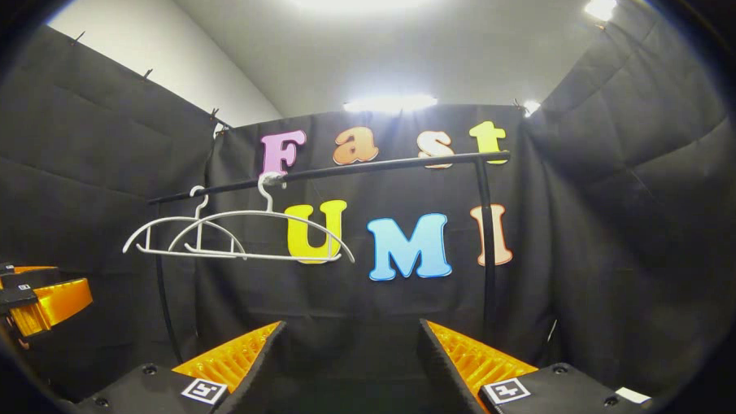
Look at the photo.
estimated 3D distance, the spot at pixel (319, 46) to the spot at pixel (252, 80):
1.02 meters
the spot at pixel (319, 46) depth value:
2.18 meters
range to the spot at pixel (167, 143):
0.98 meters
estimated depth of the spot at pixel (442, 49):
2.17 meters
